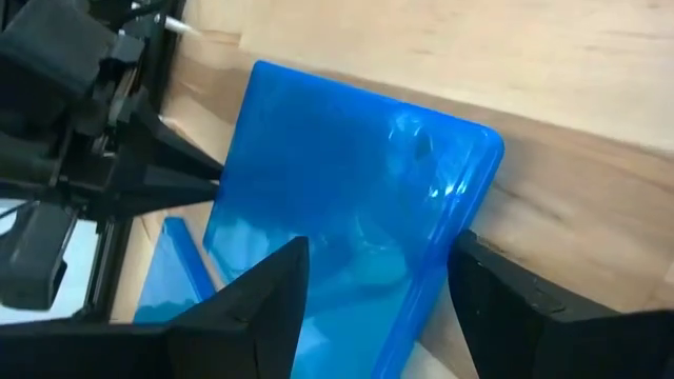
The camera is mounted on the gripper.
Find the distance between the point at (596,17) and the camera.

10.4 cm.

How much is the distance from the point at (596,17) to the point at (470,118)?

4.7 cm.

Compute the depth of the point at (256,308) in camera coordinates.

6.1 cm.

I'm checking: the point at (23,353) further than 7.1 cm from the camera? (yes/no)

No.

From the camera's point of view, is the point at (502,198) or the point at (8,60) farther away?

The point at (8,60).

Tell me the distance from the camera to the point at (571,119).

10.6 cm.

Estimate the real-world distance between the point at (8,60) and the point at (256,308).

16.8 cm.

